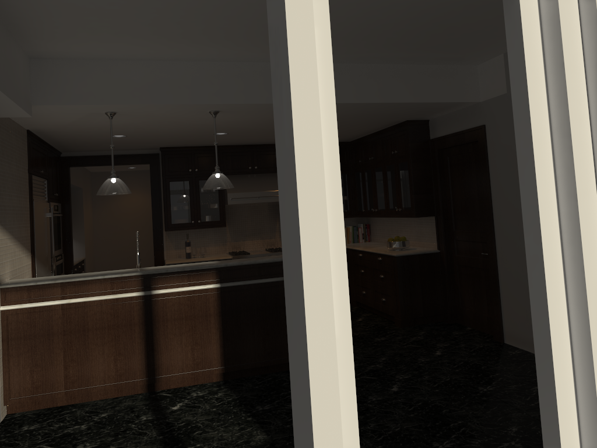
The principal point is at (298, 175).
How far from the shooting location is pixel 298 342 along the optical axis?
1.12 metres

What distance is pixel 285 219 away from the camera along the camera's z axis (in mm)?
1175

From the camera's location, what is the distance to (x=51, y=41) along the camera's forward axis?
405 centimetres

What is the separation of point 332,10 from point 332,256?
9.77 ft

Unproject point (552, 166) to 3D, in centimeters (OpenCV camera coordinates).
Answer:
(67, -2, 136)

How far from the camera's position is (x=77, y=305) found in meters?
4.46

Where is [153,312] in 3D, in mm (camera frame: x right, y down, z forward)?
(-1305, 1239, 4636)

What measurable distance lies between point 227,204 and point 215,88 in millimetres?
3098

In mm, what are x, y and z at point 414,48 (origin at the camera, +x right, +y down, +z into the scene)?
(1097, -1200, 4881)

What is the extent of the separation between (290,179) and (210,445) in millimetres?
3055

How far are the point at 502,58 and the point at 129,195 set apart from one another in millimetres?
8398

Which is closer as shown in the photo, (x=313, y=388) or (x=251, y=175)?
(x=313, y=388)

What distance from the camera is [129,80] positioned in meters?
4.65

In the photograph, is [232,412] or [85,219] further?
[85,219]

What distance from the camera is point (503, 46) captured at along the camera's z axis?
5.02 meters

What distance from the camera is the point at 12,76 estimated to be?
12.5 ft

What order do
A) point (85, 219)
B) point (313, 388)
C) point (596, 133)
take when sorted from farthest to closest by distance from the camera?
point (85, 219)
point (596, 133)
point (313, 388)

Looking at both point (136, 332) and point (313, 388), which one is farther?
point (136, 332)

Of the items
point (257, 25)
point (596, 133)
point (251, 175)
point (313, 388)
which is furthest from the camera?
point (251, 175)

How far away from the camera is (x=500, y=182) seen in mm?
5392

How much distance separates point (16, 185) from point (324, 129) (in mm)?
4738

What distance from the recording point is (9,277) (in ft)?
15.1

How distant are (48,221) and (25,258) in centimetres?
132
